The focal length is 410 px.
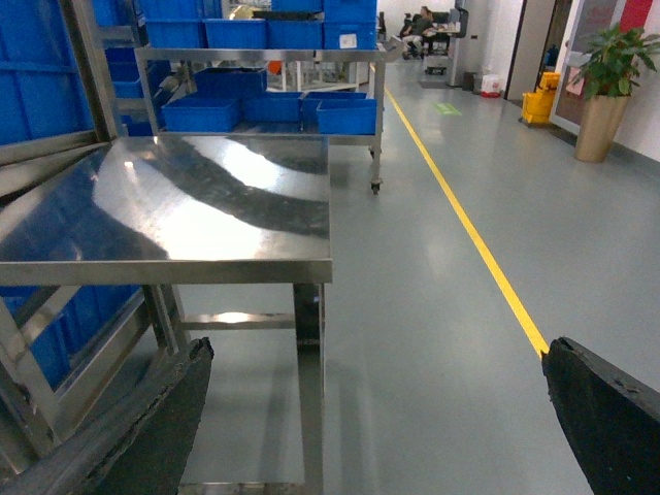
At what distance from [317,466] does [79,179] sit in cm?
72.8

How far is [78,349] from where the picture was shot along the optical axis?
3.546 ft

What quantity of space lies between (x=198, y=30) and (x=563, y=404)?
2839 mm

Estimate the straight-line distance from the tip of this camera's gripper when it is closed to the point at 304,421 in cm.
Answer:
68.6

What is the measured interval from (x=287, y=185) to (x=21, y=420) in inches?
24.01

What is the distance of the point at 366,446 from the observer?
1184mm

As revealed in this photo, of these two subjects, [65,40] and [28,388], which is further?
[65,40]

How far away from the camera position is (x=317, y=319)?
0.609 meters

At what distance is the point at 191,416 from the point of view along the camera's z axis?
8.8cm

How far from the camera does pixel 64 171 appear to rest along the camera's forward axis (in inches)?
33.21

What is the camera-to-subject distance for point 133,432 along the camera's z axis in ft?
0.224

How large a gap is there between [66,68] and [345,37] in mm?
1916

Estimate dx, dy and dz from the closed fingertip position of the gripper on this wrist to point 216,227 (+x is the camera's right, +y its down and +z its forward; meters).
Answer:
(-0.193, -0.068, 0.532)

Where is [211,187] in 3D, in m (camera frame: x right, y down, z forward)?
(-0.234, -0.131, 0.778)

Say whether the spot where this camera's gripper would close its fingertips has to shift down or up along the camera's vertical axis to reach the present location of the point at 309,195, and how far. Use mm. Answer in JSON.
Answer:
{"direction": "up", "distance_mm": 133}

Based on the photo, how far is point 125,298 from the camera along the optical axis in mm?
1341

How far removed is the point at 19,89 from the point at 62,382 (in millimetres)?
653

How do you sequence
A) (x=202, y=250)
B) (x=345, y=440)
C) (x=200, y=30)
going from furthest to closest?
(x=200, y=30) > (x=345, y=440) > (x=202, y=250)

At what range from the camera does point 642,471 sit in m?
0.072

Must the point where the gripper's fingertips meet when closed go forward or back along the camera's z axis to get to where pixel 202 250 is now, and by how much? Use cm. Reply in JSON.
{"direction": "forward", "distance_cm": 47.0}

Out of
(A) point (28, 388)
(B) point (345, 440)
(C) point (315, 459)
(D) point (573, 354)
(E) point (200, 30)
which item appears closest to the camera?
(D) point (573, 354)

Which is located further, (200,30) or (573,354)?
(200,30)

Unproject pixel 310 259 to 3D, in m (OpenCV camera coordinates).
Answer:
(-0.034, 0.004, 0.549)

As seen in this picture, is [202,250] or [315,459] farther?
[315,459]

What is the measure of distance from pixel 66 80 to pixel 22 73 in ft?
0.446

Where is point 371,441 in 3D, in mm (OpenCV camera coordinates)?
(101, 537, 1198)

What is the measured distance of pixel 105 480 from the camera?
0.061 m
